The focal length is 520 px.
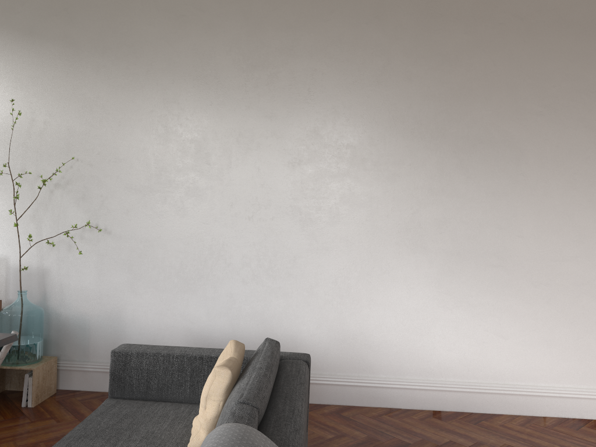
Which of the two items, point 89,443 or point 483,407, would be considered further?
point 483,407

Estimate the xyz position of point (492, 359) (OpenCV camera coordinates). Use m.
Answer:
(1.57, 1.01, 4.17)

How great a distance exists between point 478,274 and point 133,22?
3.47m

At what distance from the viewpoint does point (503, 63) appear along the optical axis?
411 centimetres

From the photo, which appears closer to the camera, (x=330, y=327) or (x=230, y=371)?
(x=230, y=371)

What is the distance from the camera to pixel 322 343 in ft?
13.9

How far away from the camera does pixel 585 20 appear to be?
4071 mm

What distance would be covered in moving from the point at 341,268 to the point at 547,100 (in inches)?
83.1

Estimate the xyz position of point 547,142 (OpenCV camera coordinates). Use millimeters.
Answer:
(1985, -736, 4107)

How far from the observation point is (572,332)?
414 centimetres

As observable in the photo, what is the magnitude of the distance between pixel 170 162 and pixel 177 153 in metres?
0.09

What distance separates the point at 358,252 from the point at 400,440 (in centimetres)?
144

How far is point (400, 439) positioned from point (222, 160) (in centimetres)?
251

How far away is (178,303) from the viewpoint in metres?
4.27

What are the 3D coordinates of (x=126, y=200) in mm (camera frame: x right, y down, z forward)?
(-1417, -283, 4266)

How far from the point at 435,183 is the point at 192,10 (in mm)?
2418

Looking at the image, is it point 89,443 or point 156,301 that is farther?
point 156,301

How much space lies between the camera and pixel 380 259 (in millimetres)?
4191

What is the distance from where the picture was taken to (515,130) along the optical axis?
412 cm

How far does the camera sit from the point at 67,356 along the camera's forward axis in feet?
14.2

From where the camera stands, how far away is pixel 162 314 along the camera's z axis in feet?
14.0
